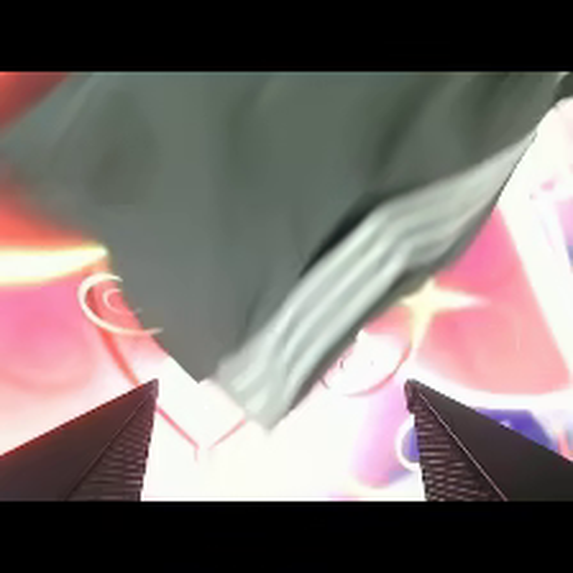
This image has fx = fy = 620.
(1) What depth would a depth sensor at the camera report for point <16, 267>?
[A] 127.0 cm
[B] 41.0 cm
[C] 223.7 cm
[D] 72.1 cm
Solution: B
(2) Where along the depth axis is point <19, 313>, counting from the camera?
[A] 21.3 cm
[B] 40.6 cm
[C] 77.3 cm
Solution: B
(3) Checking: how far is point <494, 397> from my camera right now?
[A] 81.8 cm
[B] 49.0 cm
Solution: B
